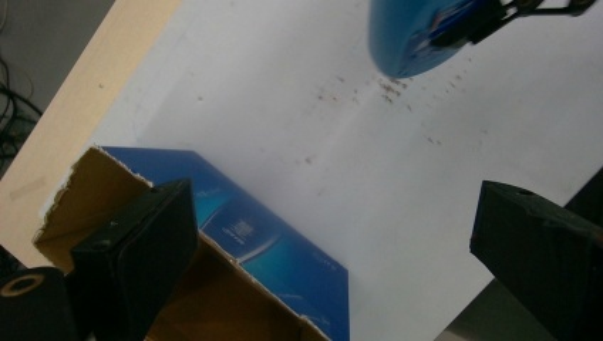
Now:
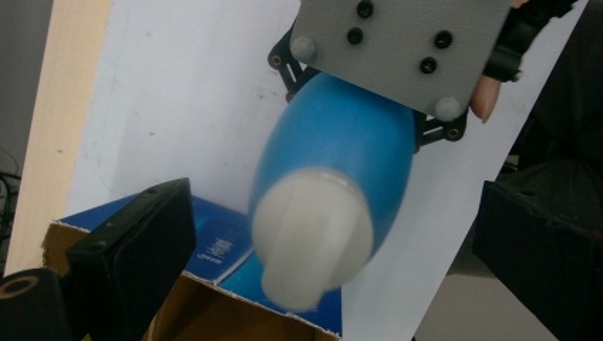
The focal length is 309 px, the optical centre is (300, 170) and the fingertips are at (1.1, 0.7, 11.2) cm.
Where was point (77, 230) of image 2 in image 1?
[114, 161]
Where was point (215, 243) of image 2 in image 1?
[238, 223]
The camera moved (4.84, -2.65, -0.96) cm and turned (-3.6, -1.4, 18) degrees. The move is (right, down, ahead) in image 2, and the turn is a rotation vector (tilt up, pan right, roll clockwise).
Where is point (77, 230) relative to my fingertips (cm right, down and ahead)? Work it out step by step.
Match in image 1: (114, 161)
Lens distortion: small
Without the rotation = (114, 161) rotated by (3.6, 1.4, -18) degrees = (128, 198)
Disparity in x = 128 − 77 = 51 px
Pixels from centre = 128 − 300 = -172 px
Depth = (focal length × move right − pixels from centre × move ahead) / disparity = (309 × 4.84 − (-172) × (-0.96)) / 51 = (1495.56 − 165.12) / 51 = 1330.44 / 51 = 26.1 cm
Right of the camera ≈ -19.1 cm
Down from the camera ≈ 5.2 cm
From the fingertips = (right, down, depth) − fingertips = (-19.1, 5.2, 26.1) − (1.1, 0.7, 11.2) = (-20.2, 4.5, 14.9) cm
Between the fingers? no
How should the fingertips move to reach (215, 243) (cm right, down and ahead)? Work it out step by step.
Match in image 1: (238, 223)
Lens distortion: small
Without the rotation = (238, 223) rotated by (3.6, 1.4, -18) degrees = (262, 218)
Disparity in x = 262 − 215 = 47 px
Pixels from centre = 262 − 300 = -38 px
Depth = (focal length × move right − pixels from centre × move ahead) / disparity = (309 × 4.84 − (-38) × (-0.96)) / 47 = (1495.56 − 36.48) / 47 = 1459.08 / 47 = 31.0 cm
Right of the camera = (x − centre x) × depth / focal length = (215 − 300) × 31.0 / 309 = -8.5 cm
Down from the camera = (y − centre y) × depth / focal length = (243 − 170) × 31.0 / 309 = 7.3 cm
From the fingertips = (right, down, depth) − fingertips = (-8.5, 7.3, 31.0) − (1.1, 0.7, 11.2) = (-9.6, 6.6, 19.8) cm
Between the fingers? no
